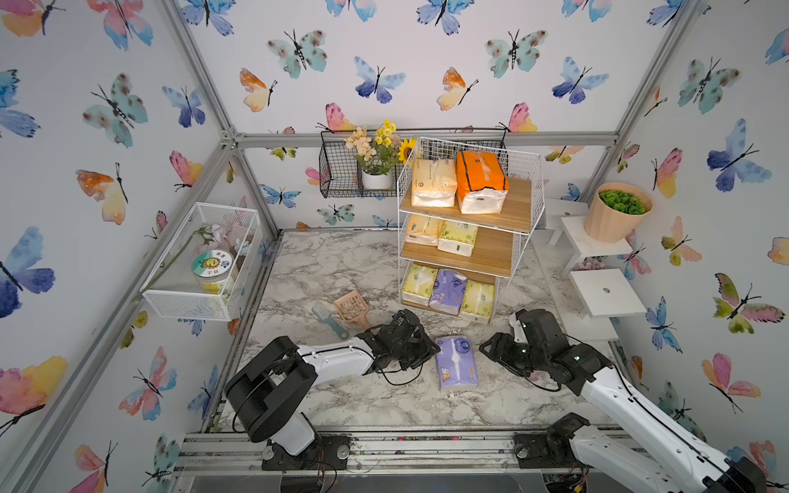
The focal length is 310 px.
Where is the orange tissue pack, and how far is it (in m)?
(481, 185), 0.653 m
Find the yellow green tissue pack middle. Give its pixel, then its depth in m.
(453, 237), 0.798 m
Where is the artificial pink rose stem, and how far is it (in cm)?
(214, 234), 76.6 cm
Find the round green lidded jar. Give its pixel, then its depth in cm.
(211, 268), 65.9 cm
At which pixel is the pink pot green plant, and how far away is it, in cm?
(616, 211), 78.8 cm
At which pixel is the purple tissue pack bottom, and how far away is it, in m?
(448, 293), 0.983 m
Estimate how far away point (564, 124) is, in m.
0.94
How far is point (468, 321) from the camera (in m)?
0.97
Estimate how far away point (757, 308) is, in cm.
58.4
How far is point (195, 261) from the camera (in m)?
0.66
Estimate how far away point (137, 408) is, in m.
0.65
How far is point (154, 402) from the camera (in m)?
0.69
